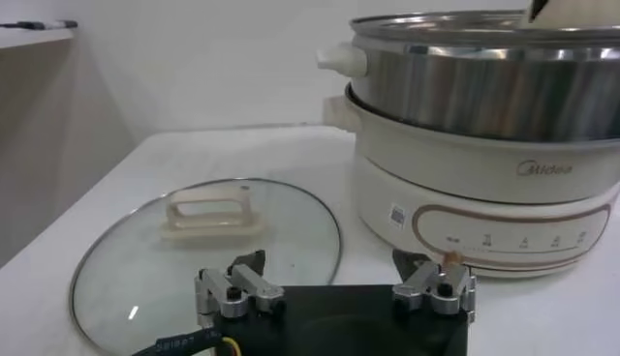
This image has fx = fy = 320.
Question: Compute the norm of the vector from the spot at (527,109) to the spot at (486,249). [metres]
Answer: 0.127 m

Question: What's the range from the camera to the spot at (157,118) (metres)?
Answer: 0.672 m

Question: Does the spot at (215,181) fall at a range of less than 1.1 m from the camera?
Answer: yes

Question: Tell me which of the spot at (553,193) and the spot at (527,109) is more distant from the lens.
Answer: the spot at (553,193)

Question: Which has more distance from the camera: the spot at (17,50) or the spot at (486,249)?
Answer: the spot at (17,50)

